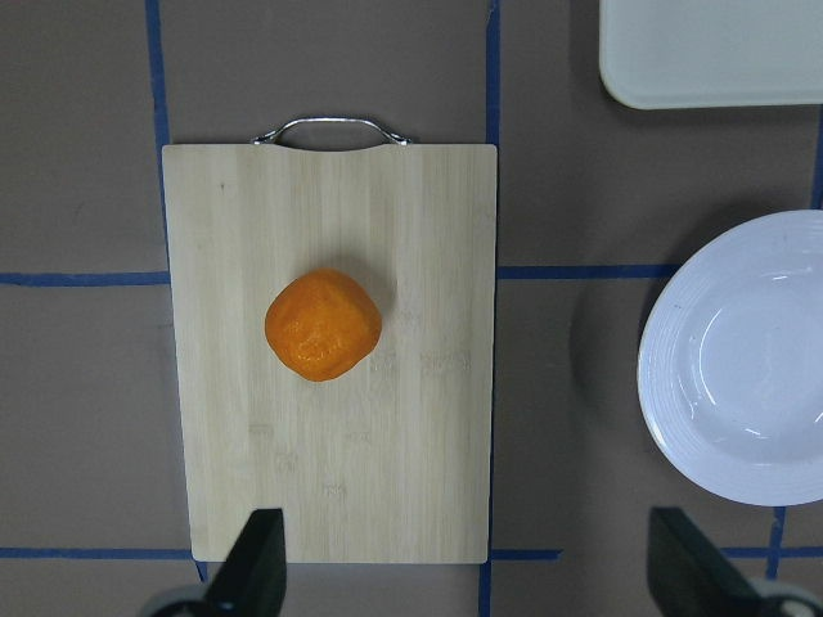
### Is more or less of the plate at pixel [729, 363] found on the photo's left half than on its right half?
less

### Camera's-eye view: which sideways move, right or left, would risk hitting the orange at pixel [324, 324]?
left

